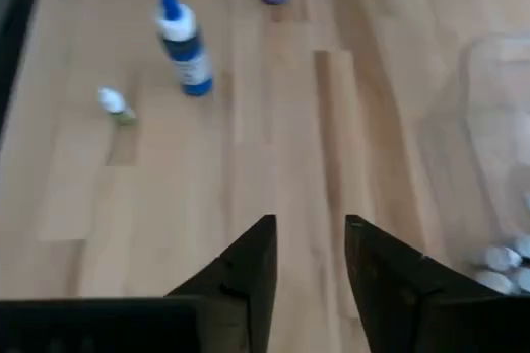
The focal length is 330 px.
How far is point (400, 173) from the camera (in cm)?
32.9
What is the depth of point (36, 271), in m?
0.282
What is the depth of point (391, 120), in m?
0.350
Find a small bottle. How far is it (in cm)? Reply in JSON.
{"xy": [111, 99], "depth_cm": 29.7}
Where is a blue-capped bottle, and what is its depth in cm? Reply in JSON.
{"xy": [177, 19], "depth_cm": 26.0}
